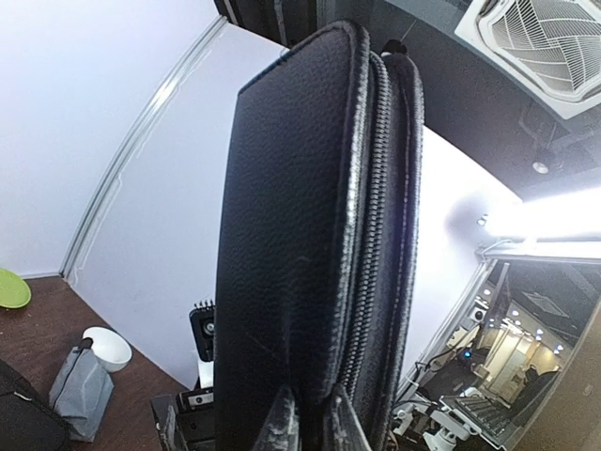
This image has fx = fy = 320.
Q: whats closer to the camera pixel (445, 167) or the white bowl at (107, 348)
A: the white bowl at (107, 348)
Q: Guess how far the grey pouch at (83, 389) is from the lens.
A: 41.1cm
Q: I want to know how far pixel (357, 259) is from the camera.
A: 8.5cm
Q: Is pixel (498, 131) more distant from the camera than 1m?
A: yes
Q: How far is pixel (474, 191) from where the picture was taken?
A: 77.3cm
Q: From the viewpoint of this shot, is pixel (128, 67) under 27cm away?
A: no
